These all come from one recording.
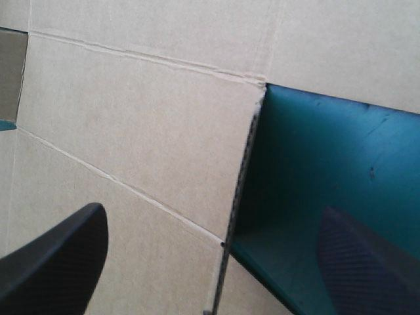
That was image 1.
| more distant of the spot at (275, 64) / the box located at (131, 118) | the box located at (131, 118) |
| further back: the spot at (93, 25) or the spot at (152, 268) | the spot at (93, 25) |
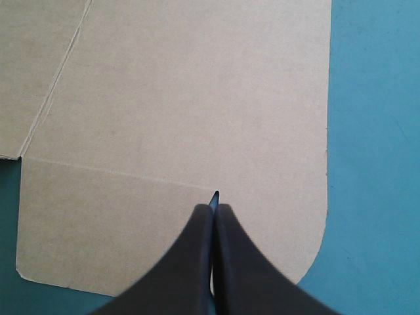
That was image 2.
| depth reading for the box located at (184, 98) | 33.3cm |
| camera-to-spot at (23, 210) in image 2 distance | 27.7cm |
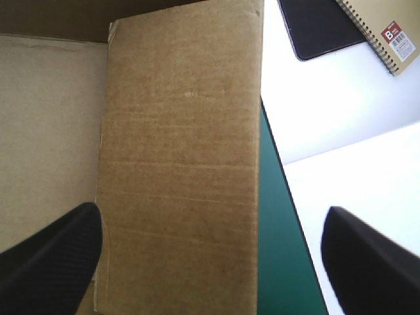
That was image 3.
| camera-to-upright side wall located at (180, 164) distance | 17.1cm |
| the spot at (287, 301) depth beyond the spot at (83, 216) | 15.1cm |
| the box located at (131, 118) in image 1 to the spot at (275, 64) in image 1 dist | 12.3cm |
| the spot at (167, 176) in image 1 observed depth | 22.9cm |
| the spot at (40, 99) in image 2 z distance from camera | 31.8cm |
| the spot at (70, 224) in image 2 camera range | 27.6cm |
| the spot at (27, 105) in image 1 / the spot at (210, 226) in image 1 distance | 25.8cm |
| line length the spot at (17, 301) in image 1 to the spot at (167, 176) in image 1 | 16.2cm |
